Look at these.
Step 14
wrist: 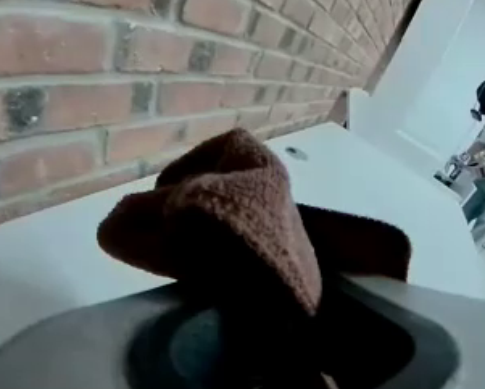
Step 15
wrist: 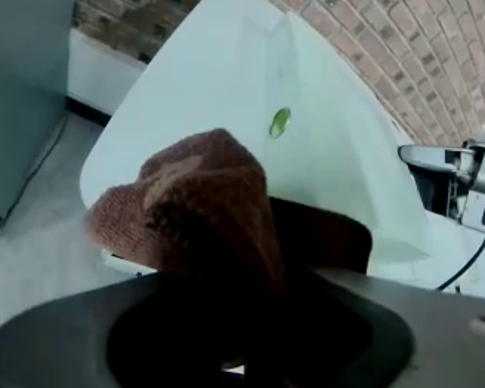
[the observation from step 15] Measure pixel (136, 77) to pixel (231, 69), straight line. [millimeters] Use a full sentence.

Pixel (136, 77) and pixel (231, 69) sit about 595 mm from each other.

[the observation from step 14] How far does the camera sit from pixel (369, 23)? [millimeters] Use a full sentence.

Pixel (369, 23) lies at roughly 645 mm from the camera.

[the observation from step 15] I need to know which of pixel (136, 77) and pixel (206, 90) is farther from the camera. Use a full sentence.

Looking at pixel (136, 77) and pixel (206, 90), the one further back is pixel (136, 77).

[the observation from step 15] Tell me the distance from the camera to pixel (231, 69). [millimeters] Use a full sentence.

By my estimate, pixel (231, 69) is 216 mm from the camera.

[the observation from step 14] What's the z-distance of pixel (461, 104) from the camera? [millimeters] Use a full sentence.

The picture puts pixel (461, 104) at a depth of 1612 mm.

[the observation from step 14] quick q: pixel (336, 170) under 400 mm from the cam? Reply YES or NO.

NO

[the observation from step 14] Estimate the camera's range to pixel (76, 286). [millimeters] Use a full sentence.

Seen from the camera, pixel (76, 286) lies at a depth of 204 mm.

